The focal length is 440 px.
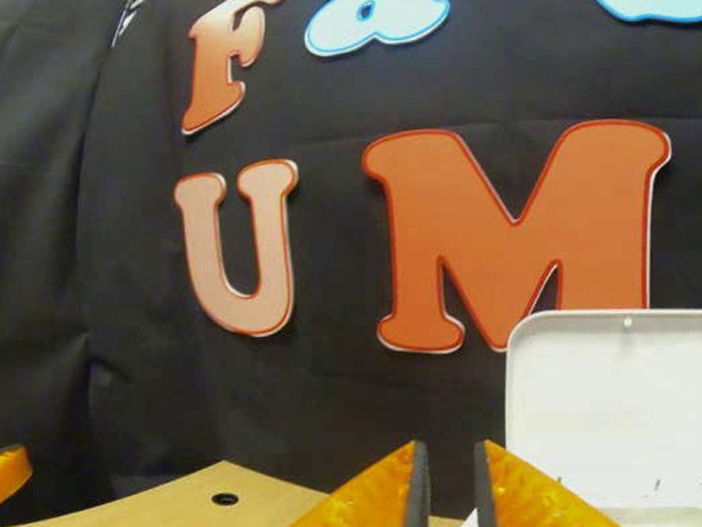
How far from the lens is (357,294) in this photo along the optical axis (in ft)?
1.755

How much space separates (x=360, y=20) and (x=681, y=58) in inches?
15.84

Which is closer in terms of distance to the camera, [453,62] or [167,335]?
[453,62]

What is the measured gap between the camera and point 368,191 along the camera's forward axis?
1.644ft

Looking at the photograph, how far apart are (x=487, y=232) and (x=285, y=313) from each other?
12.44 inches

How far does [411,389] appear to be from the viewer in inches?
20.74

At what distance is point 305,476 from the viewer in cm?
68.5

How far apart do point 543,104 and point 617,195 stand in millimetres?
133

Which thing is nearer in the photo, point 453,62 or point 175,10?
point 453,62

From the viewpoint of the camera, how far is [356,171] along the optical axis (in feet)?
1.662

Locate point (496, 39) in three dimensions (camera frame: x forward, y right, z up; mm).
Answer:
(402, 150, 288)

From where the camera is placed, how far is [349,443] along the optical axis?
608 millimetres

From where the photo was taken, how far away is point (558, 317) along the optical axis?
0.900 ft

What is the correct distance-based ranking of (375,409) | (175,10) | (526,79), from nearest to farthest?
(526,79) < (375,409) < (175,10)

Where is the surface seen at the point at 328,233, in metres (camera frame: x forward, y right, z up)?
(0.540, -0.029, 0.042)

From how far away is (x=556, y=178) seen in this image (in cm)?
38.6

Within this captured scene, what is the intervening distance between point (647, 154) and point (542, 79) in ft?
0.472

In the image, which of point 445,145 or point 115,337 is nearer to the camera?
point 445,145

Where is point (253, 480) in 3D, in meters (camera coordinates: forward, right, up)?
(0.740, -0.217, -0.480)

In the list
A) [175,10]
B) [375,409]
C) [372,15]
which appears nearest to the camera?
[372,15]

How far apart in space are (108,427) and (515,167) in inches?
36.66

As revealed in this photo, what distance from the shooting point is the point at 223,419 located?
0.753m

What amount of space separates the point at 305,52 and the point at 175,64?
0.345 m
